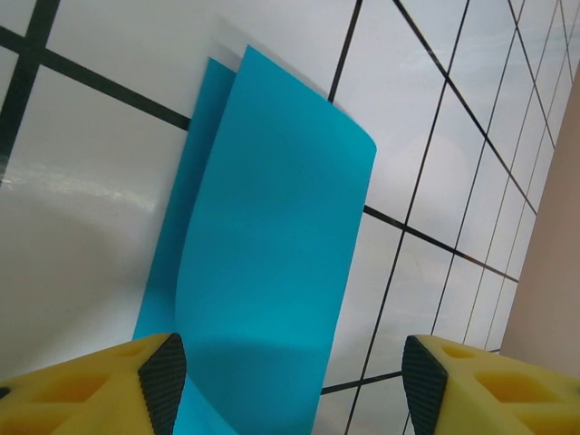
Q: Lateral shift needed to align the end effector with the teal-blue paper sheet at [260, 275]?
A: 1.2 centimetres left
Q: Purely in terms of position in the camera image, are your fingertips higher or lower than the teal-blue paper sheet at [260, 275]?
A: lower
